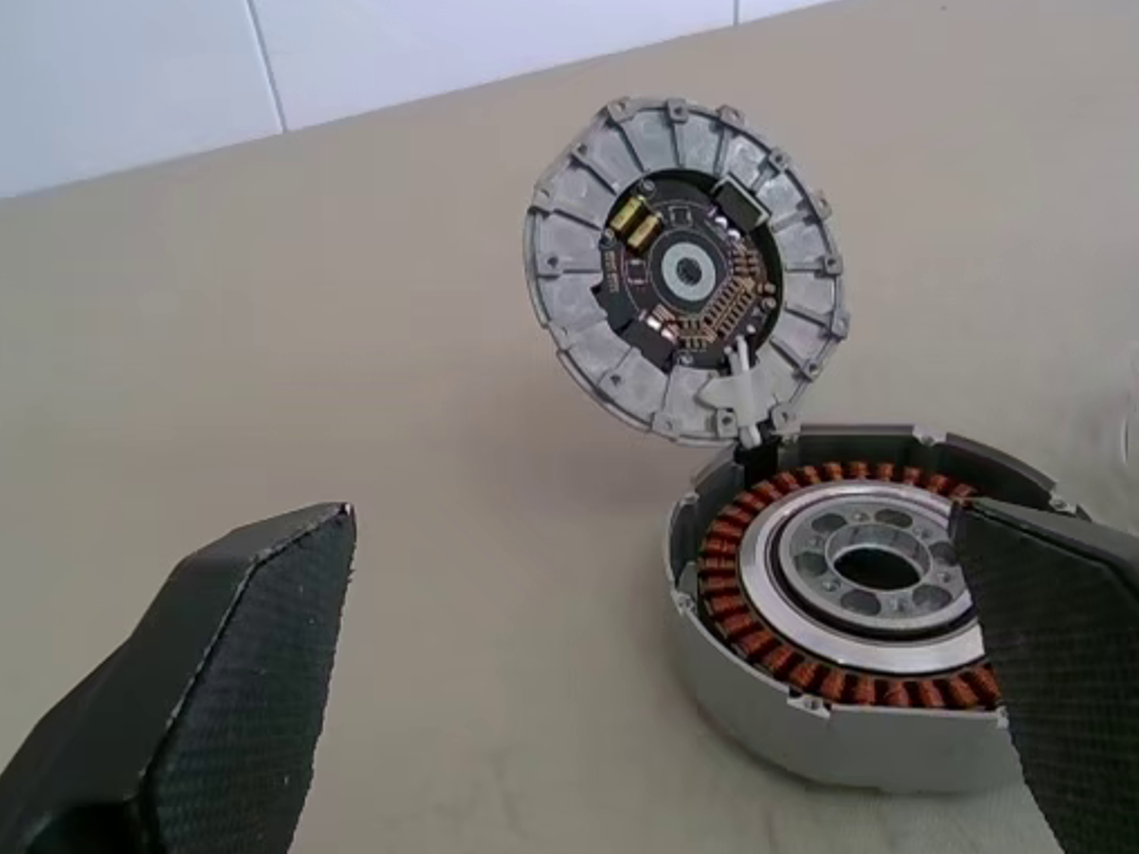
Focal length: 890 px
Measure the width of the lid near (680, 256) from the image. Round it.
Around 8 cm
